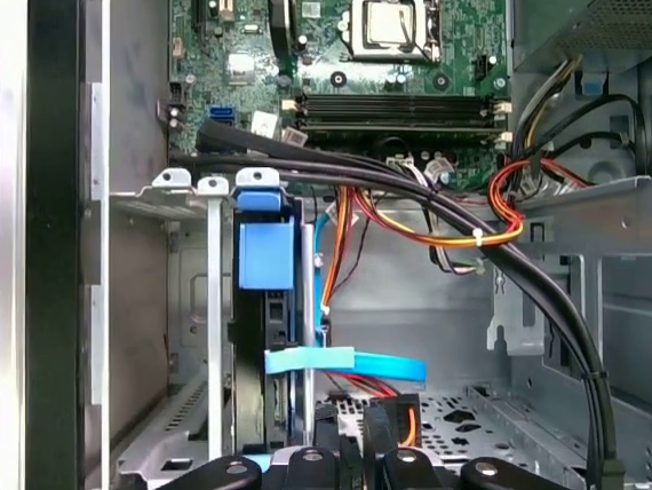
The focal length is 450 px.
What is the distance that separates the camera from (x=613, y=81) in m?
0.345

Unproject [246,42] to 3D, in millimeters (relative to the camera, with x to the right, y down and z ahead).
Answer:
(-57, -145, 323)

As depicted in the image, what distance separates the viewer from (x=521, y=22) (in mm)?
329

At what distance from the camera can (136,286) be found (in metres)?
0.263

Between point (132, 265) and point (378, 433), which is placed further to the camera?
point (132, 265)

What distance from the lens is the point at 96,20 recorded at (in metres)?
0.169

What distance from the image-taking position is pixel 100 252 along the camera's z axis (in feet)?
0.554

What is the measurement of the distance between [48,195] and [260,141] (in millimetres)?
118

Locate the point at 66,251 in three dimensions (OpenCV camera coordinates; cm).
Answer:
(-9.3, 0.2, 16.1)

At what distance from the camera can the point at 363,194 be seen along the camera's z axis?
266 millimetres

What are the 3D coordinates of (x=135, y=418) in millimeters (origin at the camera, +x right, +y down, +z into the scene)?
(-104, 95, 245)

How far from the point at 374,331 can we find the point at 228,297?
0.565 ft

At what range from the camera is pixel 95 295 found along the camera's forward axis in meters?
0.168

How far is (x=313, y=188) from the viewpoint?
0.320 m

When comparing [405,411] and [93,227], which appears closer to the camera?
[93,227]

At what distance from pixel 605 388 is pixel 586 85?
24.3cm

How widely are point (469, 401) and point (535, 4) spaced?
0.920 ft

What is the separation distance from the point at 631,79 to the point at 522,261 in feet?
0.717

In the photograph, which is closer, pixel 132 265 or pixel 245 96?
pixel 132 265

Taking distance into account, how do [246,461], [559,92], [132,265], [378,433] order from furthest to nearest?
[559,92] > [132,265] > [378,433] > [246,461]

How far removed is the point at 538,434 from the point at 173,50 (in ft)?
1.111

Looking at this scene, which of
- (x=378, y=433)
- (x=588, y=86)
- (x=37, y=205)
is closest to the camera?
(x=378, y=433)

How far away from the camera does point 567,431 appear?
0.260 m
